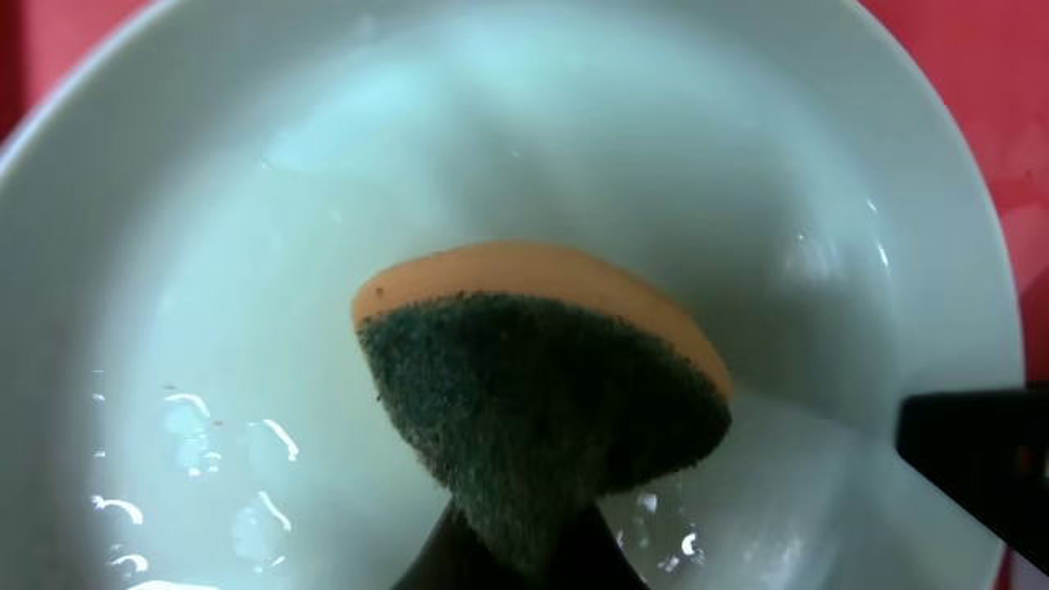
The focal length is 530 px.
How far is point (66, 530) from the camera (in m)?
0.087
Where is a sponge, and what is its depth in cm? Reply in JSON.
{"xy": [551, 376], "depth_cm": 7.6}
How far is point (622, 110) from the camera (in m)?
0.100
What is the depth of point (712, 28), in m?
0.098
